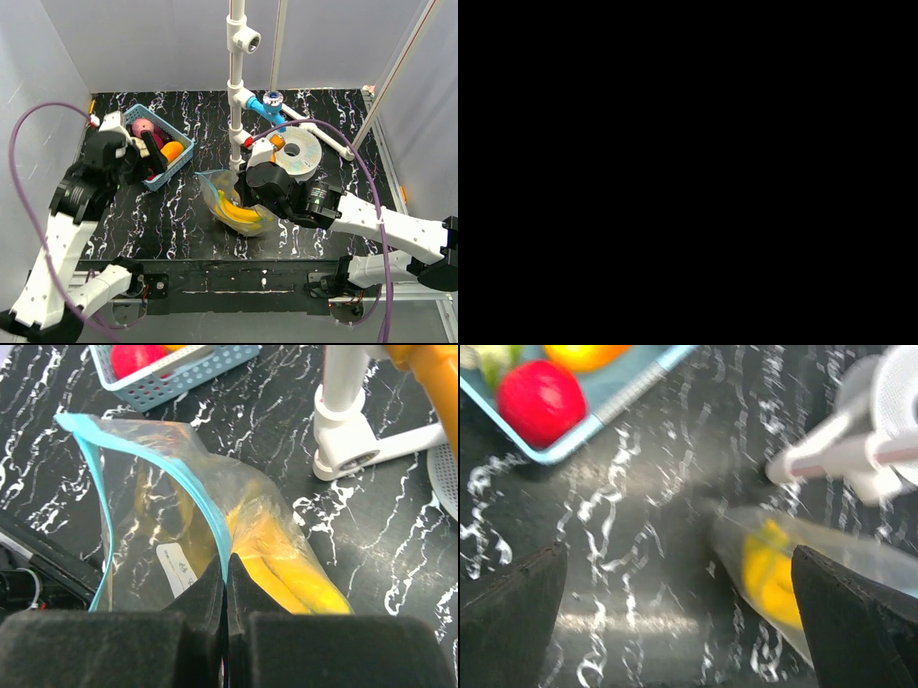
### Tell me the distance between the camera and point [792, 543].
Depth: 0.377 metres.

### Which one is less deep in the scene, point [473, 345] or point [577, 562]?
Point [473, 345] is closer.

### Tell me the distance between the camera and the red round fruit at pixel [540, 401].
Depth: 0.325 metres.

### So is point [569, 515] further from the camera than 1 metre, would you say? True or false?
false

